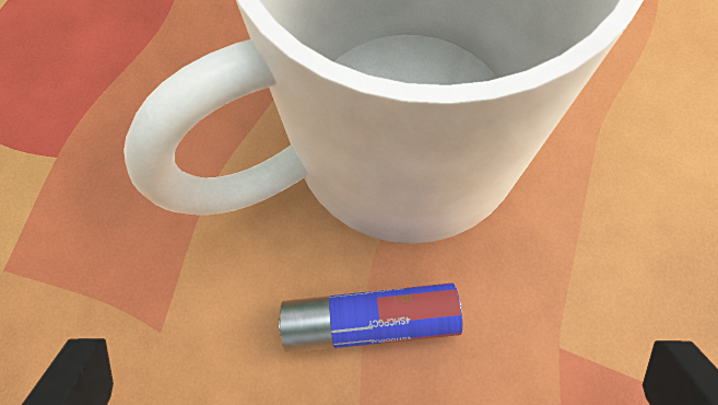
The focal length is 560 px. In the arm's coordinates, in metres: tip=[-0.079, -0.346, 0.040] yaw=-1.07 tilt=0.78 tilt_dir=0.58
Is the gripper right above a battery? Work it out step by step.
Battery: at (369, 317)
Going straight down, the gripper lands at: (380, 367)
Offset right in the image ≈ -0.002 m
Offset up in the image ≈ 0.013 m
Image right, in the arm's axes = (cos(yaw), sin(yaw)) = (cos(-1.07), sin(-1.07)) = (0.480, -0.877)
Image up, in the arm's axes = (-sin(yaw), cos(yaw)) = (0.877, 0.480)
Move = offset right × image right + offset up × image up = -0.002 × (0.480, -0.877) + 0.013 × (0.877, 0.480) = (0.010, 0.008) m
Goal = tip + move = (-0.079, -0.346) + (0.010, 0.008) = (-0.069, -0.338) m
Distance to move = √(0.010² + 0.008²) = 0.013 m
Lined up (within 0.02 m)? 0.013 < 0.02, so yes
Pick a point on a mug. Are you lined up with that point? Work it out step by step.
Mug: at (405, 20)
Going straight down, the gripper lands at: (380, 367)
Offset right in the image ≈ 0.011 m
Offset up in the image ≈ 0.109 m
Image right, in the arm's axes = (cos(yaw), sin(yaw)) = (cos(-1.07), sin(-1.07)) = (0.480, -0.877)
Image up, in the arm's axes = (-sin(yaw), cos(yaw)) = (0.877, 0.480)
Move = offset right × image right + offset up × image up = 0.011 × (0.480, -0.877) + 0.109 × (0.877, 0.480) = (0.101, 0.043) m
Goal = tip + move = (-0.079, -0.346) + (0.101, 0.043) = (0.022, -0.303) m
Distance to move = √(0.101² + 0.043²) = 0.110 m
Lined up (within 0.02 m)? 0.110 ≥ 0.02, so no
